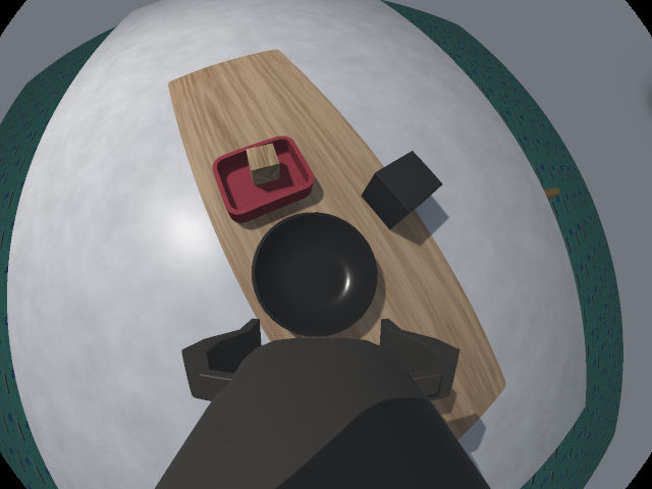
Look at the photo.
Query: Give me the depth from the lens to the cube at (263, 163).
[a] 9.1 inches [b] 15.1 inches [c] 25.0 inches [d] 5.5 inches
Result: a
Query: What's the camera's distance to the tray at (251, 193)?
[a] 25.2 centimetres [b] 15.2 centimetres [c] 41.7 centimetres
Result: a
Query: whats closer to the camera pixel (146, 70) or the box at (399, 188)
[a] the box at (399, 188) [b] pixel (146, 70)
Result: a
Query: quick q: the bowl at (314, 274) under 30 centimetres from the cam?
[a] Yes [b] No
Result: a
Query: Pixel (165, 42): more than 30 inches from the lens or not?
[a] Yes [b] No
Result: b
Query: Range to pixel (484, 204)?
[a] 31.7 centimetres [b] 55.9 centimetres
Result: a
